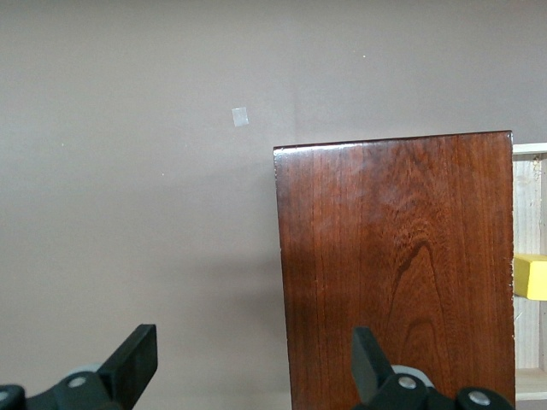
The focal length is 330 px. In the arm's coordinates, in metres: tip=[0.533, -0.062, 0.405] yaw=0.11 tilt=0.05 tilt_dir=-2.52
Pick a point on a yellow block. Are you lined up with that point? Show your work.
Yellow block: pixel (531, 266)
Where the gripper would land: (280, 218)
Error right in the image ≈ 0.306 m
Error up in the image ≈ -0.040 m
Image right, in the arm's axes = (cos(yaw), sin(yaw)) = (cos(0.11), sin(0.11)) = (0.994, 0.110)
Image up, in the arm's axes = (-sin(yaw), cos(yaw)) = (-0.110, 0.994)
Move = error right × image right + error up × image up = 0.306 × (0.994, 0.110) + (-0.040) × (-0.110, 0.994) = (0.309, -0.006) m
Goal = tip + move = (0.533, -0.062) + (0.309, -0.006) = (0.842, -0.068) m
Length of the move = √(0.309² + (-0.006)²) = 0.309 m
Lined up (within 0.02 m)? 0.309 ≥ 0.02, so no
